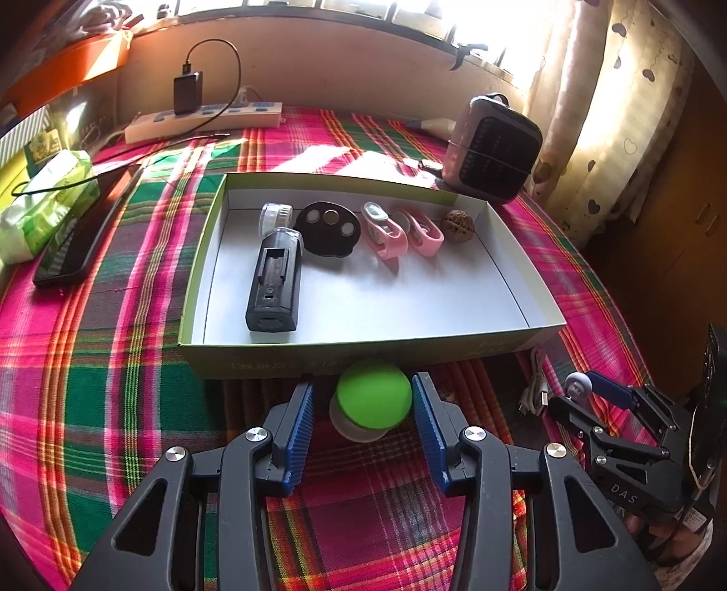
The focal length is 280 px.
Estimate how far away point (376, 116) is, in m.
0.48
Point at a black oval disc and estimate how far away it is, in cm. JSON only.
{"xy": [327, 225], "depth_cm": 18.9}
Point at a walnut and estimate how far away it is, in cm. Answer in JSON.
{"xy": [457, 222], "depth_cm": 22.8}
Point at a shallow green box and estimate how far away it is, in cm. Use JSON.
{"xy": [541, 334], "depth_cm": 17.1}
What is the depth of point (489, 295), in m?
0.22
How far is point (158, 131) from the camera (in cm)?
26.5
